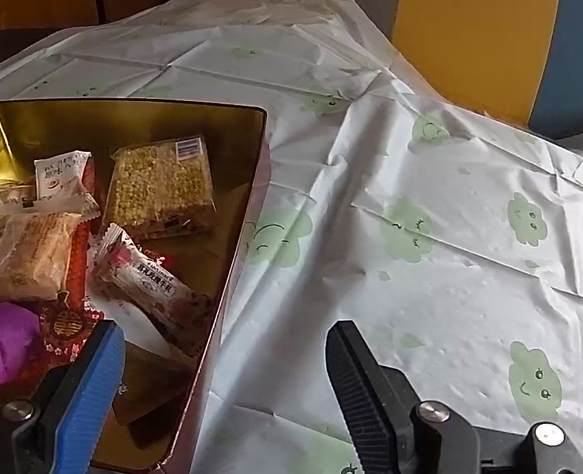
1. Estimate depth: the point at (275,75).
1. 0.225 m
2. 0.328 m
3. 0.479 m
3
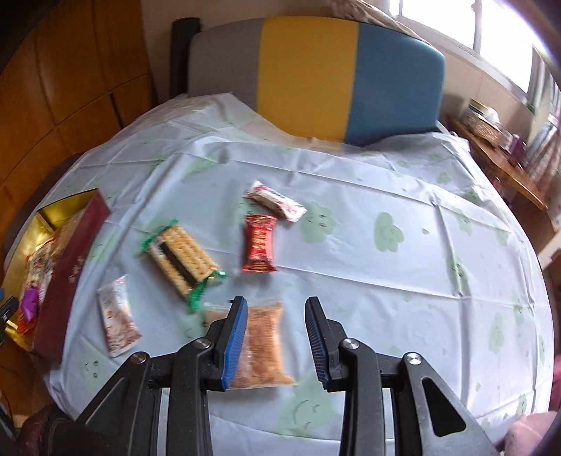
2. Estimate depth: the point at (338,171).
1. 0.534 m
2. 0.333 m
2
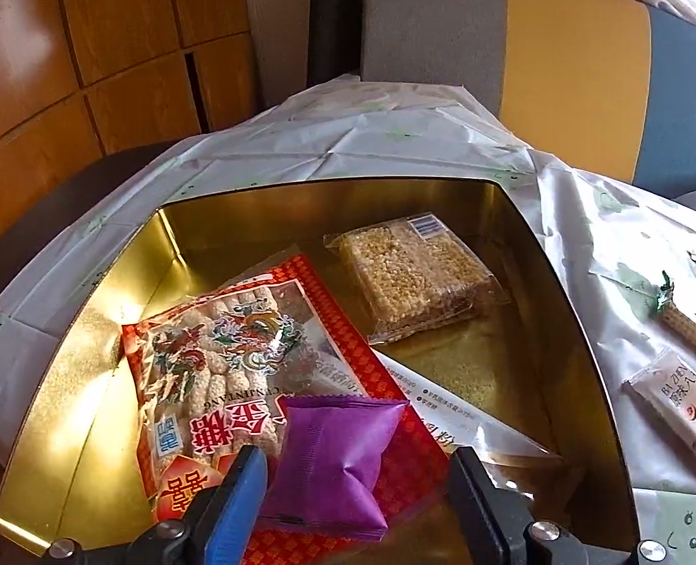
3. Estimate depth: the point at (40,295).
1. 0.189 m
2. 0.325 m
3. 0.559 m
2
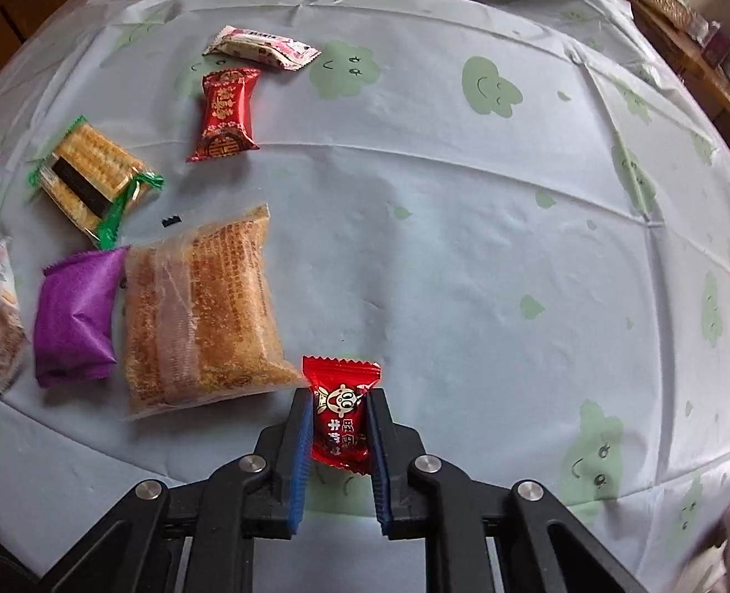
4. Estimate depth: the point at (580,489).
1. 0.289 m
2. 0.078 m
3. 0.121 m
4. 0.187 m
3
